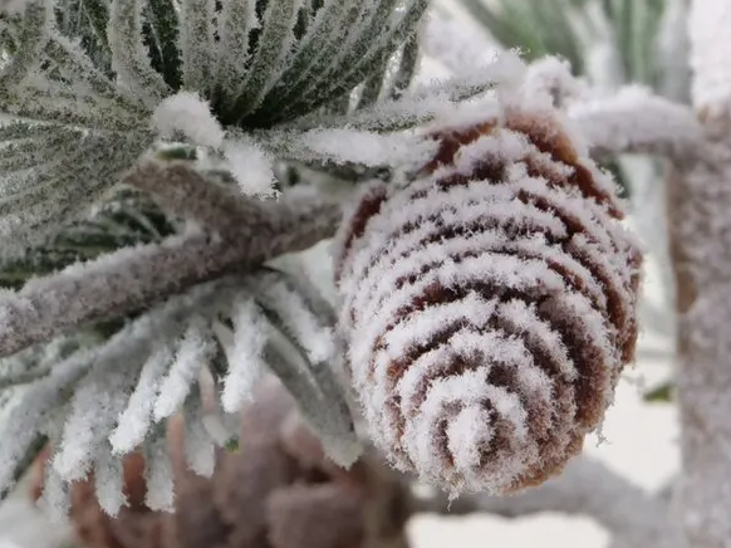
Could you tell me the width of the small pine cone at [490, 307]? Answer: 3.8 centimeters
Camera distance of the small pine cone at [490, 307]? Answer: 38.6 centimeters
